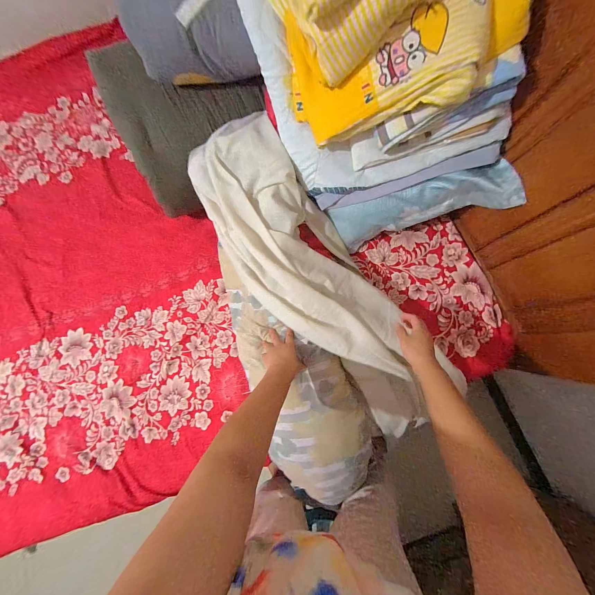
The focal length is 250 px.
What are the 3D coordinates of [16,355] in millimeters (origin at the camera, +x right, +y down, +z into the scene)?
(-948, 197, 841)

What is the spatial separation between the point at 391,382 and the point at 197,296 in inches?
25.71

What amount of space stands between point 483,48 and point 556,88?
17.5cm

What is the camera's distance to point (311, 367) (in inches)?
24.77

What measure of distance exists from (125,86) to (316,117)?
477 millimetres

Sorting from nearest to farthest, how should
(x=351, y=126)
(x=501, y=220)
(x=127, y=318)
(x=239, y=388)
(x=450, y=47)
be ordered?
(x=450, y=47) → (x=351, y=126) → (x=501, y=220) → (x=239, y=388) → (x=127, y=318)

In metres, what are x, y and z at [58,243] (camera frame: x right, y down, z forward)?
(-0.873, -0.198, 0.913)

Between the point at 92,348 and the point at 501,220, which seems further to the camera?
the point at 92,348

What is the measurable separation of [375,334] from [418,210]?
0.332 metres

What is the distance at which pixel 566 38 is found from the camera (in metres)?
0.399

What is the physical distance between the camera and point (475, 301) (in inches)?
27.70

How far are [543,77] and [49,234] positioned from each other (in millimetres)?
1445

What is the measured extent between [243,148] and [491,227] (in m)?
0.662

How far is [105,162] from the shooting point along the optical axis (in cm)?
94.1

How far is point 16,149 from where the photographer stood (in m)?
0.976

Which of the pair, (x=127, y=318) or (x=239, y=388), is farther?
(x=127, y=318)

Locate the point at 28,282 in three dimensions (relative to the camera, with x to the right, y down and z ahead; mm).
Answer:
(-990, -55, 918)

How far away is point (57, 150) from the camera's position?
3.124ft

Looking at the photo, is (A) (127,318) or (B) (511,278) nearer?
(B) (511,278)

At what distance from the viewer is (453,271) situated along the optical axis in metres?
0.732

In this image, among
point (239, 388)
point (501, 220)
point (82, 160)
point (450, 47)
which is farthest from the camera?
point (82, 160)

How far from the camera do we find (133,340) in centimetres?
83.1

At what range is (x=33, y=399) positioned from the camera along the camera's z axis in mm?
821
